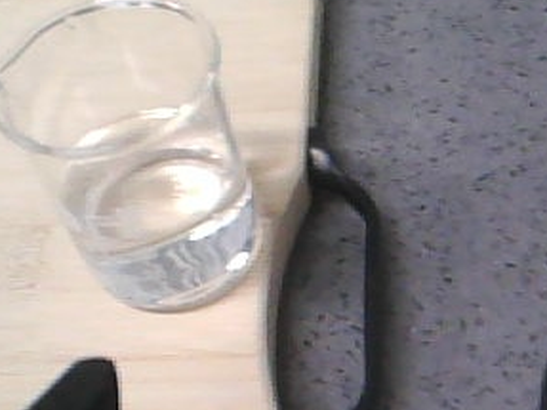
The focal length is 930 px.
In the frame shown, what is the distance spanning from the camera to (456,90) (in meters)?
0.287

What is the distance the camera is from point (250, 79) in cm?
27.7

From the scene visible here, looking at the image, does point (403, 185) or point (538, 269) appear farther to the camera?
point (403, 185)

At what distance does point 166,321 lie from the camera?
0.742ft

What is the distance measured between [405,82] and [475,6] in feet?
0.143

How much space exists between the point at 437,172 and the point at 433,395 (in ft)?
0.233

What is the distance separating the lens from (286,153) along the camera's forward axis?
25.5cm

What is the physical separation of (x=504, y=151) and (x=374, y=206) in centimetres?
4.7

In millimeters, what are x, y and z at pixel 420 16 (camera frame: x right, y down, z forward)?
(50, -64, 313)

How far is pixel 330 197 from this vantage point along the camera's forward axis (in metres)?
0.266

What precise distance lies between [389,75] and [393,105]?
1.4 cm

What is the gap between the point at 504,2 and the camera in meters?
0.311

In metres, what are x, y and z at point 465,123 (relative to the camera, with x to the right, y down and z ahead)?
(0.058, -0.025, 0.278)

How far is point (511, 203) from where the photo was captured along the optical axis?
255 millimetres

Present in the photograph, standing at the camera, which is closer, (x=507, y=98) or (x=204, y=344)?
(x=204, y=344)

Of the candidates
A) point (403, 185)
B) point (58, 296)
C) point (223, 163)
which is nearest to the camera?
point (223, 163)

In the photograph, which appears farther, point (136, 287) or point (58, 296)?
point (58, 296)

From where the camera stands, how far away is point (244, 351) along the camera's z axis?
0.709ft

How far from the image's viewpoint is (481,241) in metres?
0.249

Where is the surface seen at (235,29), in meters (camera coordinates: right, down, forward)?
(-0.012, -0.055, 0.294)

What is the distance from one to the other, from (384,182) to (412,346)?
2.17 inches

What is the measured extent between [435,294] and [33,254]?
104mm

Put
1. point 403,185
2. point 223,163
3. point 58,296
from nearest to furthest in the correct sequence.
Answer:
point 223,163 < point 58,296 < point 403,185
